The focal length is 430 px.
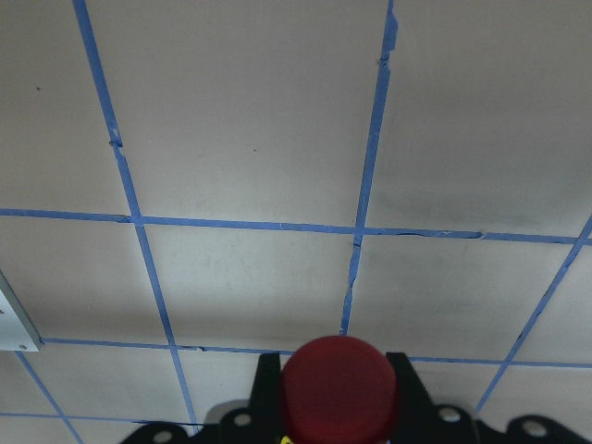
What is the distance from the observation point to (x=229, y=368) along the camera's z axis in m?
0.645

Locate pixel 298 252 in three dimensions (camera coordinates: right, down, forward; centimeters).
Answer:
(0.0, 3.2, 48.4)

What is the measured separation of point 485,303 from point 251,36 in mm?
413

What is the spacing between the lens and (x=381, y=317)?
1.823 feet

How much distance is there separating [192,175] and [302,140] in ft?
0.379

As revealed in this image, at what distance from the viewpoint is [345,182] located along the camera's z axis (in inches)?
16.61

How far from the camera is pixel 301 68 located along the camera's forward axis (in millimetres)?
352

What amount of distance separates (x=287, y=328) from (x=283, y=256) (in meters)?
0.136

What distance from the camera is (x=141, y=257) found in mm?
499

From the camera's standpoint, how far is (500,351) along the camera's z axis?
1.950 ft

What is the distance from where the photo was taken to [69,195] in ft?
1.455

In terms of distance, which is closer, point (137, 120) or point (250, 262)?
point (137, 120)

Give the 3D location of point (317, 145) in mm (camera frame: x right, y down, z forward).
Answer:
(18, -72, 396)

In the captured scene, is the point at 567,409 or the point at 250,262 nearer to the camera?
the point at 250,262

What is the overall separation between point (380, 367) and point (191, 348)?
53.3cm

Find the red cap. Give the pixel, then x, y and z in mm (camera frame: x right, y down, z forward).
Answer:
(339, 382), at (12, 47, 128)

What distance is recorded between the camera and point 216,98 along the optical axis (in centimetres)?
37.0

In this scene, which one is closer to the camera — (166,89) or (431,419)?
(431,419)
